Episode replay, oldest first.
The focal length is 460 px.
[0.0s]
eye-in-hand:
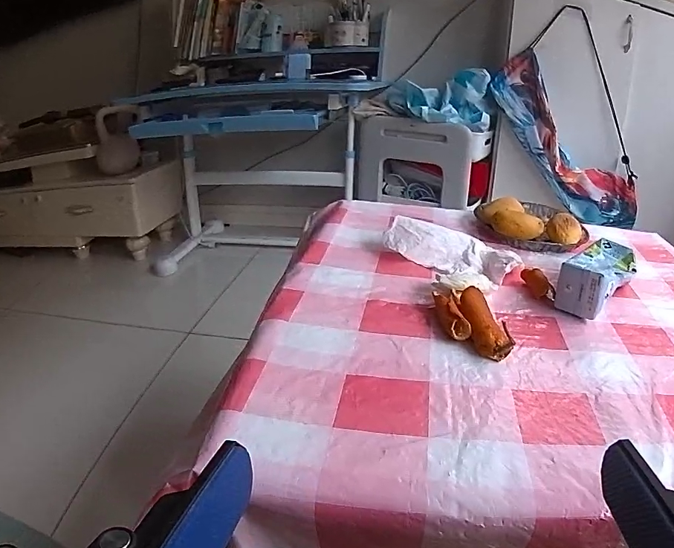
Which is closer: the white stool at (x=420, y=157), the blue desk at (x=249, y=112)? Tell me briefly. The blue desk, by the look of it.
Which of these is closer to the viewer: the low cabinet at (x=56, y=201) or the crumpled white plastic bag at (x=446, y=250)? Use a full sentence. It looks like the crumpled white plastic bag is nearer.
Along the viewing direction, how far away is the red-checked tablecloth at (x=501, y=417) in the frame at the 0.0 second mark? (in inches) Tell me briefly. About 10.2 inches.
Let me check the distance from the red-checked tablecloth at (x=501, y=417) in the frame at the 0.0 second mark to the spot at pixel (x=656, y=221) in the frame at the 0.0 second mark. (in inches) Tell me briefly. roughly 55.7 inches
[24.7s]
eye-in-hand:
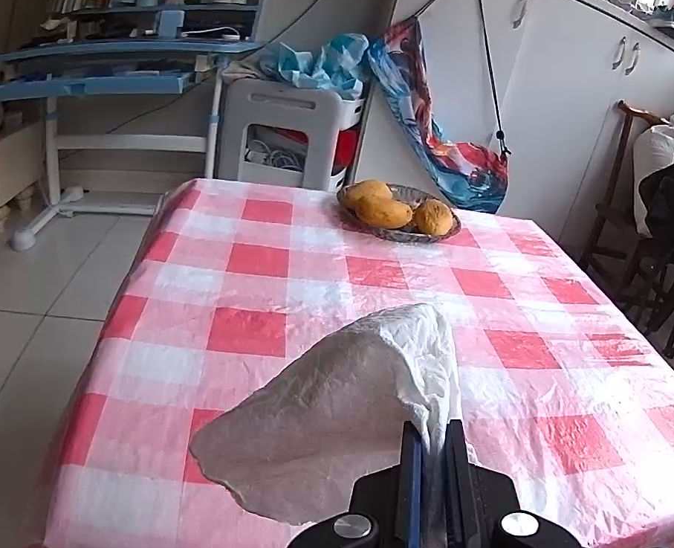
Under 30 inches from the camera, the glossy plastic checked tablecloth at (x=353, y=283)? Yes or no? yes
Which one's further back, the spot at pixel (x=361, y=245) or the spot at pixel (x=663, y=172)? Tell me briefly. That would be the spot at pixel (x=663, y=172).
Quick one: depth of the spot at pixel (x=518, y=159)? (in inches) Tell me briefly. Approximately 54.6 inches.
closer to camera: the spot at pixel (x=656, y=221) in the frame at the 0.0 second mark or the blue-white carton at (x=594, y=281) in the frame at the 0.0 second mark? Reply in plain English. Going with the blue-white carton at (x=594, y=281) in the frame at the 0.0 second mark.
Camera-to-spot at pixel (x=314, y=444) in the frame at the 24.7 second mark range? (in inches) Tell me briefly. It's about 4.9 inches away.
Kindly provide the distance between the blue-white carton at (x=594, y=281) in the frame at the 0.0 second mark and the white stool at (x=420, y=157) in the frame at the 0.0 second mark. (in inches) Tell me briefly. That's roughly 40.4 inches.
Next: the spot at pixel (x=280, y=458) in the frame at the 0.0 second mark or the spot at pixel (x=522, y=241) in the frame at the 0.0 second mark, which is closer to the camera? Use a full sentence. The spot at pixel (x=280, y=458) in the frame at the 0.0 second mark is nearer the lens.
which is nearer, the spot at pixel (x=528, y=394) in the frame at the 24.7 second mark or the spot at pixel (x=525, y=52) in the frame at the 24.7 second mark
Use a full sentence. The spot at pixel (x=528, y=394) in the frame at the 24.7 second mark sits closer.
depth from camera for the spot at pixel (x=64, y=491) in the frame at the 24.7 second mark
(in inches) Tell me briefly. It's 7.3 inches away.
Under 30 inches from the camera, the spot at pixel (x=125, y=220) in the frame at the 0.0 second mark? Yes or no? no
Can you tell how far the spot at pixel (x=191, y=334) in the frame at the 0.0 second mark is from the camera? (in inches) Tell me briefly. The depth is 44.7 inches.
